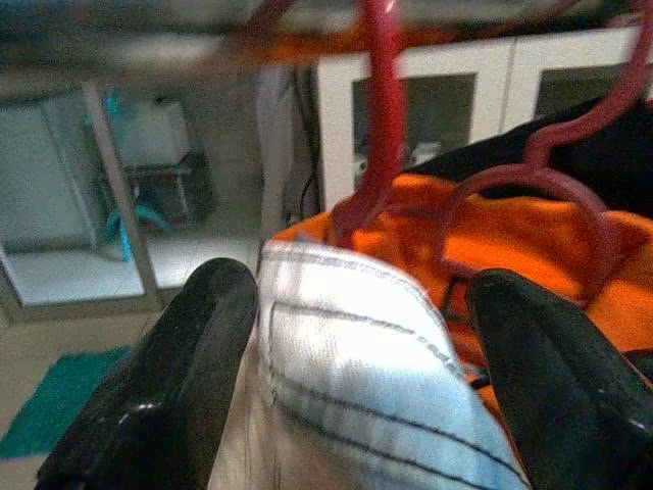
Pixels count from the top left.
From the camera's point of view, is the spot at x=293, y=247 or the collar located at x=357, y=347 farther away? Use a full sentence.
Of the collar located at x=357, y=347 and the spot at x=293, y=247, the camera is farther from the spot at x=293, y=247.
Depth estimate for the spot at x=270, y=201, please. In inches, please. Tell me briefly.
The depth at the spot at x=270, y=201 is 38.5 in.
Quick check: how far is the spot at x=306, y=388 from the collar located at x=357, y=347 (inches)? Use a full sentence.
distance from the spot at x=306, y=388 to the collar located at x=357, y=347 is roughly 0.6 in
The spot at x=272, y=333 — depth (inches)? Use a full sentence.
The camera is separated from the spot at x=272, y=333 by 4.0 in.
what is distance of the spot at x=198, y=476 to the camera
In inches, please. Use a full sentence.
The picture puts the spot at x=198, y=476 at a depth of 2.6 in.
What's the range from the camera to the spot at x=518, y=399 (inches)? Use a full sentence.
The distance between the lens and the spot at x=518, y=399 is 3.0 in.
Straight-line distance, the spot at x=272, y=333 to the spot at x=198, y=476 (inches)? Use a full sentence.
The straight-line distance between the spot at x=272, y=333 and the spot at x=198, y=476 is 1.6 in.
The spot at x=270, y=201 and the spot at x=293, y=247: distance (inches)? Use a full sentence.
The 3D distance between the spot at x=270, y=201 and the spot at x=293, y=247 comes to 34.6 in.
